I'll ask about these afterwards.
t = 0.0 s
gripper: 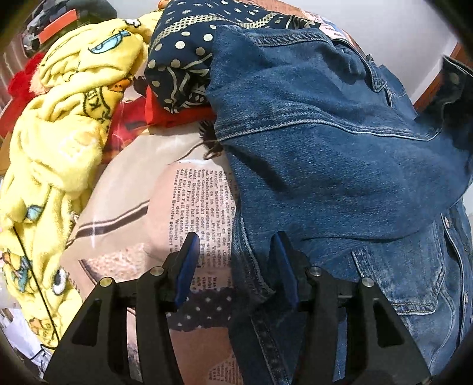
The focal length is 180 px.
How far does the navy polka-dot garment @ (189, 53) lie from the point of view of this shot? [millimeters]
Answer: 110 millimetres.
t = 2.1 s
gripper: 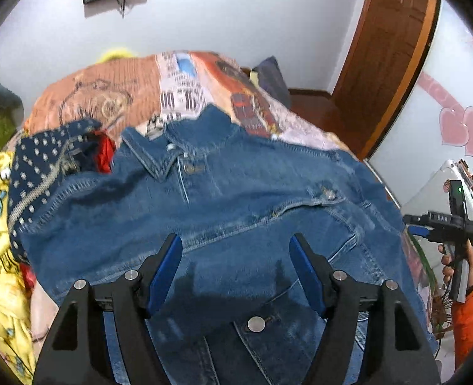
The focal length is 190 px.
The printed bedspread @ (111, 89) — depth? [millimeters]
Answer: 394 millimetres.
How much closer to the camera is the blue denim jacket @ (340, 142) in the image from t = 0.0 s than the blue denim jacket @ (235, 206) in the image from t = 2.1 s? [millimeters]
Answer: 120 millimetres.
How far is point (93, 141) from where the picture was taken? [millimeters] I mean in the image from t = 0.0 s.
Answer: 138 millimetres.
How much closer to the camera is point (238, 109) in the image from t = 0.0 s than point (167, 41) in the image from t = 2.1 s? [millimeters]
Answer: 796 millimetres.
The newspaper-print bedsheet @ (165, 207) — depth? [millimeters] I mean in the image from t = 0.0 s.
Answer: 131 millimetres.
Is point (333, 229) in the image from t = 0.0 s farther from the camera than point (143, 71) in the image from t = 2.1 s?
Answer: No.
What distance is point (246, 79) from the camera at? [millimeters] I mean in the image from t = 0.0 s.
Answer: 110 millimetres.
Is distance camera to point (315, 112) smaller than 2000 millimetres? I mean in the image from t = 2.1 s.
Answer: Yes.
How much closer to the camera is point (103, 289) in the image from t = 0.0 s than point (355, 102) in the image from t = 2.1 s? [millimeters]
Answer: 1452 millimetres.
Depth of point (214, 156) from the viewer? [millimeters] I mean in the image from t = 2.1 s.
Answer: 263 millimetres.
